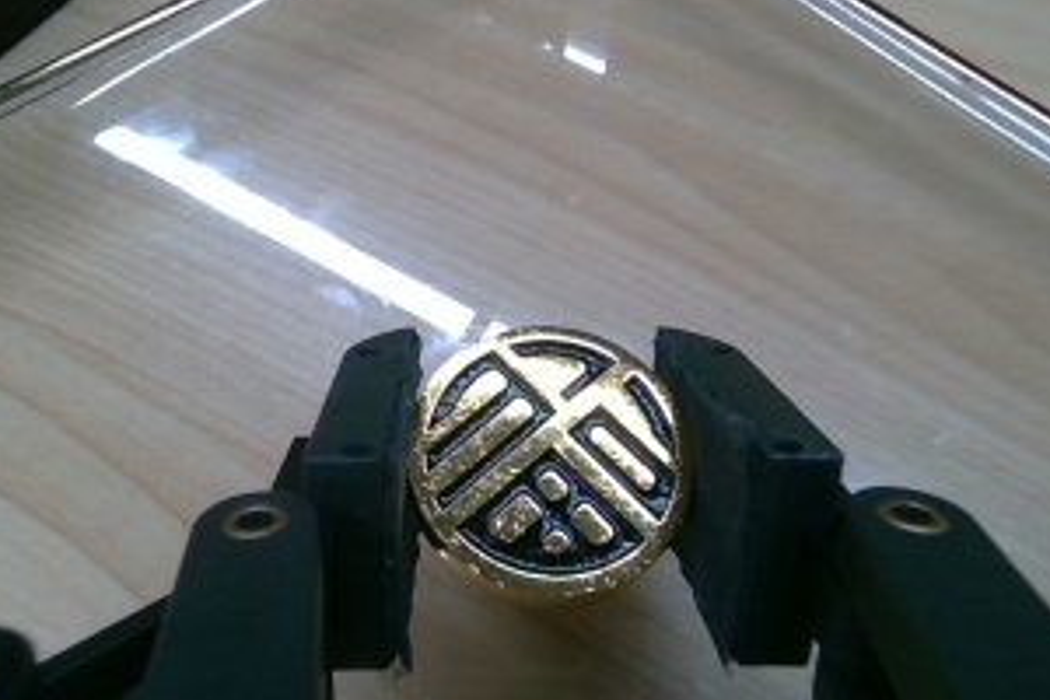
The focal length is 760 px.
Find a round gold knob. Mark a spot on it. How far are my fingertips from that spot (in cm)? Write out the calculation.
Where the fingertips would meet: at (531, 380), depth ~ 11.2 cm
Round gold knob: at (547, 460), depth ~ 8.4 cm
Forward = object depth - fingertip depth = 8.4 - 11.2 = -2.8 cm
Right of the fingertips ~ 0.0 cm
Down from the fingertips ~ 0.7 cm
Total distance = sqrt(forward**2 + right**2 + down**2) = sqrt((-2.8)**2 + 0.0**2 + 0.7**2) = 2.9 cm
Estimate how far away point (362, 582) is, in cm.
7.1
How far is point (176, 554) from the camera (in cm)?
12.0
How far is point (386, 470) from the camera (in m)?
0.07
